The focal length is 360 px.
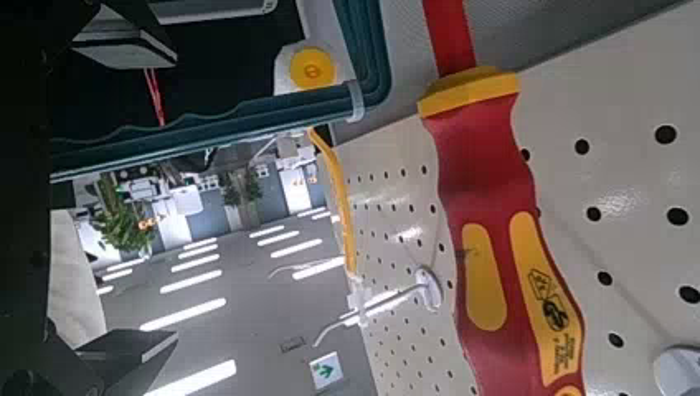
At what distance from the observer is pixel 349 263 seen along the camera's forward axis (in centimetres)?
26.6

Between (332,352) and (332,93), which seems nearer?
(332,93)

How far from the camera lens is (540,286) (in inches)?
3.27

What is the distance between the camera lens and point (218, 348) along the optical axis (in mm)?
3194

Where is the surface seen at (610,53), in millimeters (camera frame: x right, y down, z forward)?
(94, -54, 129)

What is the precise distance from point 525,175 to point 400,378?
38.7 cm

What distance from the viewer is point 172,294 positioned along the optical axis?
4132mm

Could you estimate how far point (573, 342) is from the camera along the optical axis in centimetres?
8.3

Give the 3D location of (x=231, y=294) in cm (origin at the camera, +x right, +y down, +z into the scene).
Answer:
(-132.6, 102.1, 394.2)

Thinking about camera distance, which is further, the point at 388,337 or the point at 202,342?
the point at 202,342

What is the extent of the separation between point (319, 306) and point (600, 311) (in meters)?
3.538

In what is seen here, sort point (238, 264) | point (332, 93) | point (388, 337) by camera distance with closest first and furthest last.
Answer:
point (332, 93) → point (388, 337) → point (238, 264)

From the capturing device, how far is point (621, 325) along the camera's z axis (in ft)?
0.495

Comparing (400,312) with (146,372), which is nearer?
(146,372)

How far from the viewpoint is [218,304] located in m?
3.812

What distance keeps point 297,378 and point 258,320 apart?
0.887 metres

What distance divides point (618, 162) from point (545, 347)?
0.093 metres

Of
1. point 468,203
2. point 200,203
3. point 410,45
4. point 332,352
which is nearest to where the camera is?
point 468,203

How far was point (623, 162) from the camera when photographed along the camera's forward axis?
0.440 feet

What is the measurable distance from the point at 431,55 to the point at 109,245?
605.0cm

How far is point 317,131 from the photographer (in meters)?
0.467

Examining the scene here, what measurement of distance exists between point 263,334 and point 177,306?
4.084 feet

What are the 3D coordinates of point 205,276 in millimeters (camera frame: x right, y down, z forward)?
(-1795, 911, 4373)
